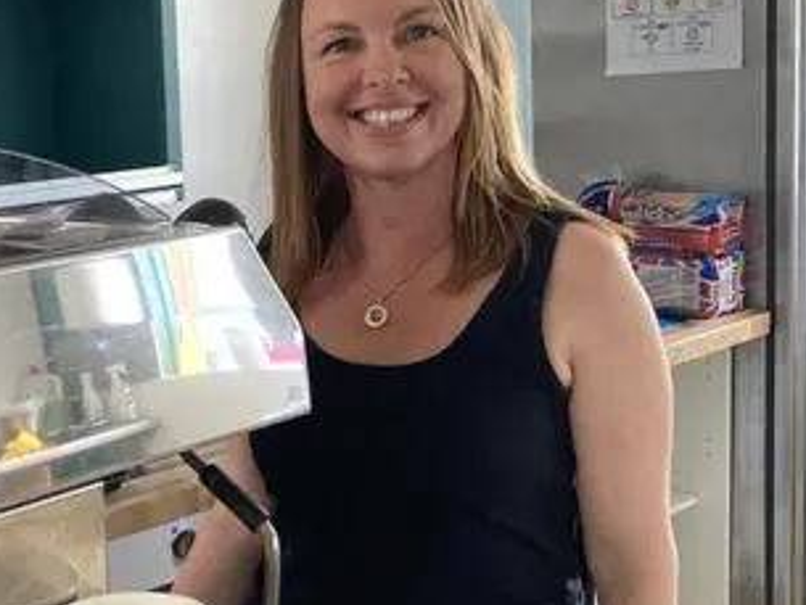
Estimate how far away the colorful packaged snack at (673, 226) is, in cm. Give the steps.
Opposite edges: (618, 214), (745, 222)
Real span ≈ 21.3 cm
Span in pixels = √((745 - 618)² + (222 - 214)²) = 127 px
Focal length ≈ 1470 px
Depth = focal length × real span / span in pixels = 1470 × 21.3 / 127 = 246.5 cm
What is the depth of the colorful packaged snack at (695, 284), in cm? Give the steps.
Opposite edges: (637, 275), (744, 270)
Real span ≈ 17.8 cm
Span in pixels = √((744 - 637)² + (275 - 270)²) = 107 px
Depth = focal length × real span / span in pixels = 1470 × 17.8 / 107 = 244.5 cm
